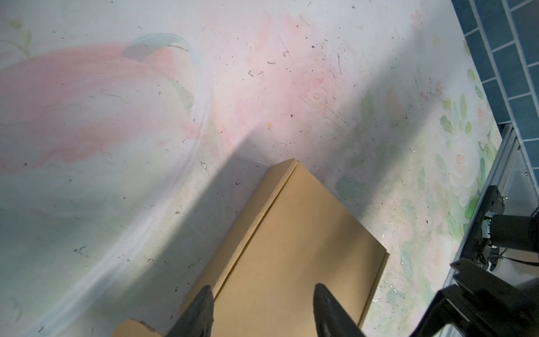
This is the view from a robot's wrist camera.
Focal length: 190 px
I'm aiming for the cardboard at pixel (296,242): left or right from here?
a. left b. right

b

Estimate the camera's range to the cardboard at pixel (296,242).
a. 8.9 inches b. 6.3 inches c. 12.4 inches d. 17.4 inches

b

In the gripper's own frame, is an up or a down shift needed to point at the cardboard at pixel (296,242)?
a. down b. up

a

